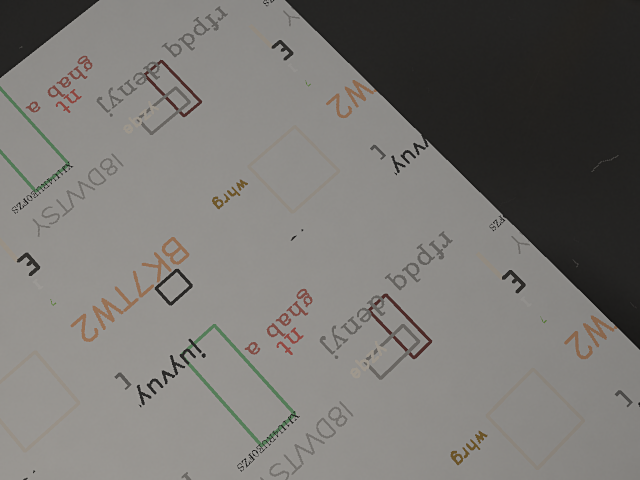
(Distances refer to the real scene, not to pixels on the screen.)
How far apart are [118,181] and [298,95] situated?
82mm

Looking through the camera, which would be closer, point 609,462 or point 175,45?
point 609,462

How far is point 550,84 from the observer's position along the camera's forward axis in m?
0.32

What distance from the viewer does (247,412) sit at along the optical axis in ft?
0.94

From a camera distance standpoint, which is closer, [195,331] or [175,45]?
[195,331]

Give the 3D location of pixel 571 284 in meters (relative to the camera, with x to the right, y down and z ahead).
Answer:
(0.099, 0.018, 0.300)

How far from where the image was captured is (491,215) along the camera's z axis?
306 mm

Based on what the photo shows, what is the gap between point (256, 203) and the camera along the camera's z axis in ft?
1.00

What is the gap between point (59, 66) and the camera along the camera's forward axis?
1.043 ft

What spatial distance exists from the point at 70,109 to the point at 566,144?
0.673 ft

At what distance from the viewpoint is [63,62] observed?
318 millimetres

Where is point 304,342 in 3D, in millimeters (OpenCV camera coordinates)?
(-6, 40, 294)

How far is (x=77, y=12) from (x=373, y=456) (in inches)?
8.67

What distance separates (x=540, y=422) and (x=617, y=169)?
0.354ft

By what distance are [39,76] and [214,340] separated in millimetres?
133

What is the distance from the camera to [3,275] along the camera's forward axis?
0.30 metres

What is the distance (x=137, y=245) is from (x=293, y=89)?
0.09 m

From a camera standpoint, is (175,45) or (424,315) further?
(175,45)

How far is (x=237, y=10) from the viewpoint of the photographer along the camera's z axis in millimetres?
325

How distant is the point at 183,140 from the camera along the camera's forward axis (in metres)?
0.31

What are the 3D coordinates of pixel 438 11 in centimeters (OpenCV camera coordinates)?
(5.1, -9.8, 32.7)
